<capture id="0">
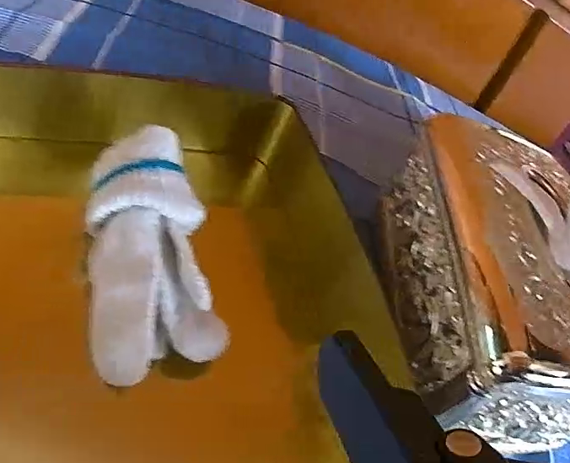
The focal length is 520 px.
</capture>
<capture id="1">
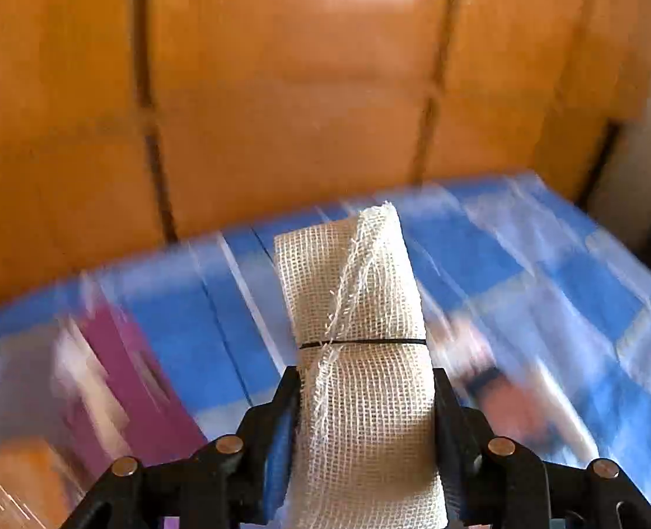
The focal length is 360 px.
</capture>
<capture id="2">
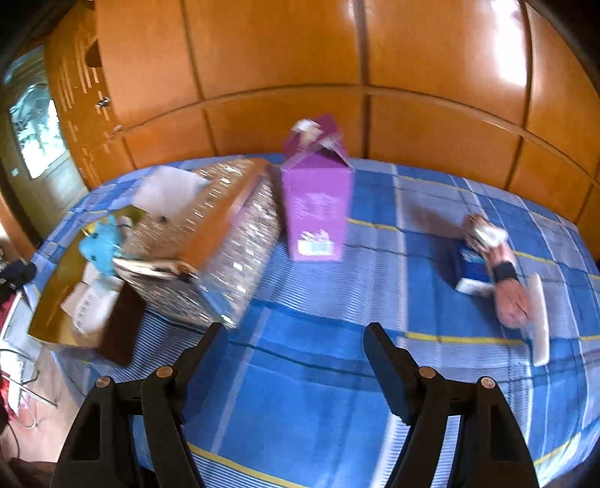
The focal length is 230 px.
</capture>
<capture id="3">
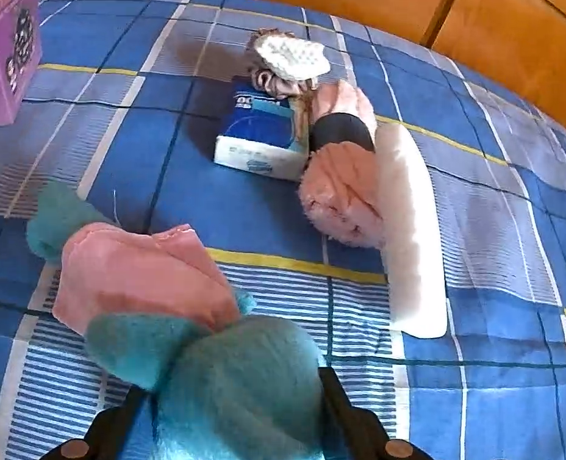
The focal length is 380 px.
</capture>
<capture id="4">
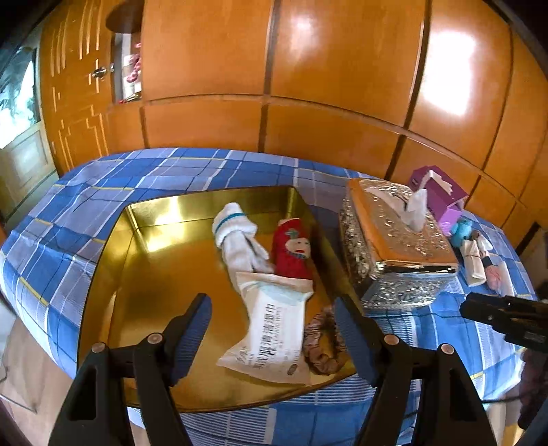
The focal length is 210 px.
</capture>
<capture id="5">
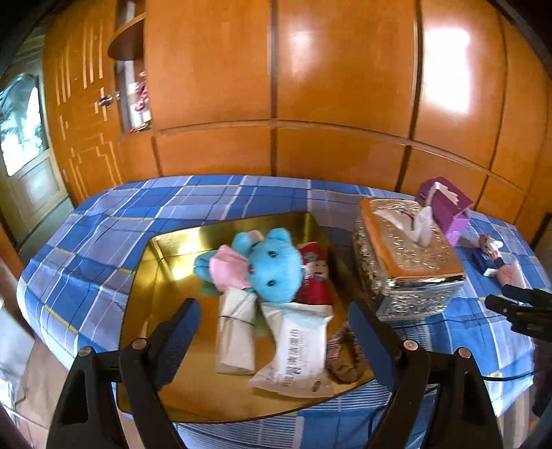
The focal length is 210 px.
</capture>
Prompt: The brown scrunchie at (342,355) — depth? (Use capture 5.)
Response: About 0.211 m.

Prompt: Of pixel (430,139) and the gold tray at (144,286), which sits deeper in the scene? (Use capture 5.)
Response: Pixel (430,139).

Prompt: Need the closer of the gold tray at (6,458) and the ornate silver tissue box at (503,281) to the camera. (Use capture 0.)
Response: The gold tray.

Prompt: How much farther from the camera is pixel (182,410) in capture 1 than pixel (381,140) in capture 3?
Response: 0.076 m.

